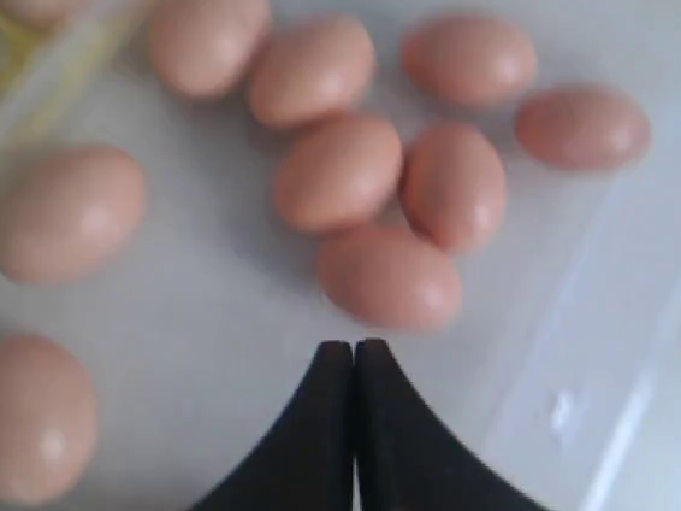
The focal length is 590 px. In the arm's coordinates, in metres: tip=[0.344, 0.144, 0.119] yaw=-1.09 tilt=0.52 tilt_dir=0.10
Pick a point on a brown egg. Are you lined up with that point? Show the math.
Brown egg: at (29, 427)
Going straight down, the gripper lands at: (274, 335)
Error right in the picture ≈ -0.080 m
Error up in the picture ≈ -0.025 m
Picture right, in the arm's axes = (cos(yaw), sin(yaw)) = (cos(-1.09), sin(-1.09)) = (0.462, -0.887)
Picture up, in the arm's axes = (-sin(yaw), cos(yaw)) = (0.887, 0.462)
Move = error right * picture right + error up * picture up = -0.080 * (0.462, -0.887) + (-0.025) * (0.887, 0.462) = (-0.059, 0.059) m
Target = tip + move = (0.344, 0.144) + (-0.059, 0.059) = (0.285, 0.203) m
Distance to move = sqrt((-0.059)^2 + 0.059^2) = 0.083 m
Lined up (within 0.02 m)? 0.083 >= 0.02, so no
